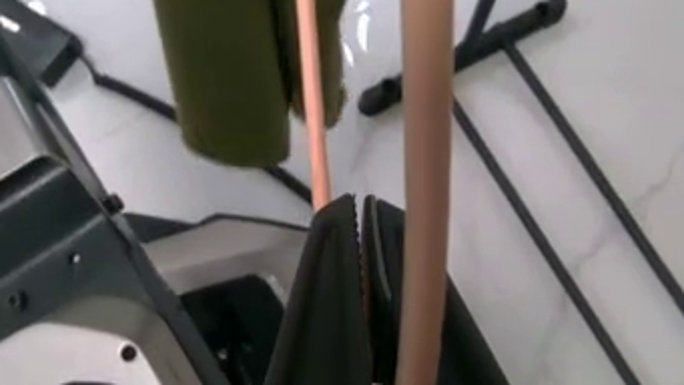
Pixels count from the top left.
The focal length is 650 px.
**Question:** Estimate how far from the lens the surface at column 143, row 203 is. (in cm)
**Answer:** 106.0 cm

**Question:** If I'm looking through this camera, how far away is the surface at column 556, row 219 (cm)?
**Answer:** 107.8 cm

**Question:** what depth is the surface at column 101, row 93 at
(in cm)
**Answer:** 110.9 cm

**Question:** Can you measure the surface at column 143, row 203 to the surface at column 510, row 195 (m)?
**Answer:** 0.604 m

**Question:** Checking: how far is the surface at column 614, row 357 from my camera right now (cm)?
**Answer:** 101.2 cm

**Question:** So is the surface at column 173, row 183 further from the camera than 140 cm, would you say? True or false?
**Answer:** False

